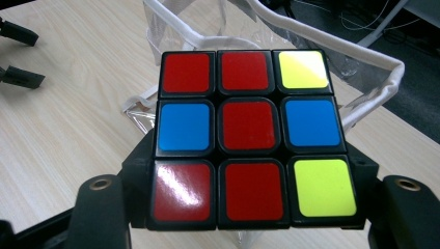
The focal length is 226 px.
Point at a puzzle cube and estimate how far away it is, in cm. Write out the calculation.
Position in the image: (251, 139)
Edges: (153, 141), (344, 138)
Size in pixels = sqrt((344 - 153)^2 + (141 - 138)^2) = 191 px
Actual size ≈ 5.0 cm
Distance from the camera = focal length * actual size / size in pixels = 226 * 5.0 / 191 = 5.9 cm
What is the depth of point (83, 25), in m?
0.408
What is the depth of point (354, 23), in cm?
172.1
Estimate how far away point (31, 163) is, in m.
0.271
